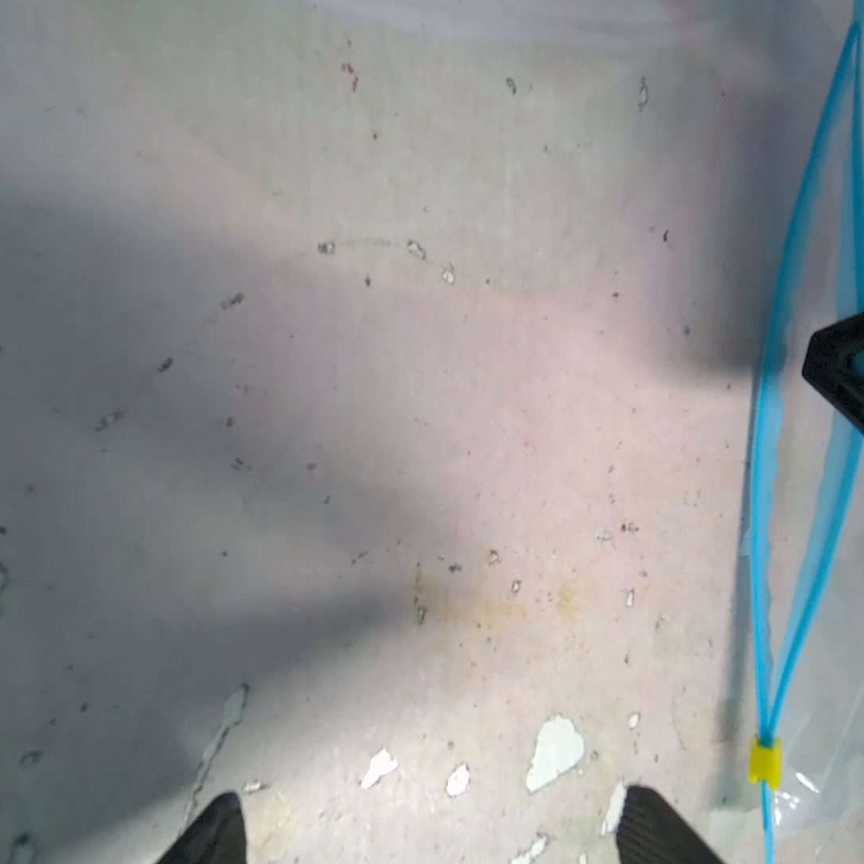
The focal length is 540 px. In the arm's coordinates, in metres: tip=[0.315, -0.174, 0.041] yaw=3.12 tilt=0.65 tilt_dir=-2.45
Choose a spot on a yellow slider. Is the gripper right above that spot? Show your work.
Yellow slider: at (764, 759)
Going straight down, the gripper lands at: (357, 738)
Gap right in the image ≈ 0.151 m
Gap up in the image ≈ -0.041 m
Image right, in the arm's axes = (cos(yaw), sin(yaw)) = (cos(3.12), sin(3.12)) = (-1.000, 0.022)
Image up, in the arm's axes = (-sin(yaw), cos(yaw)) = (-0.022, -1.000)
Move = gap right × image right + gap up × image up = 0.151 × (-1.000, 0.022) + (-0.041) × (-0.022, -1.000) = (-0.150, 0.044) m
Goal = tip + move = (0.315, -0.174) + (-0.150, 0.044) = (0.165, -0.130) m
Distance to move = √((-0.150)² + 0.044²) = 0.156 m
Lined up (within 0.02 m)? 0.156 ≥ 0.02, so no
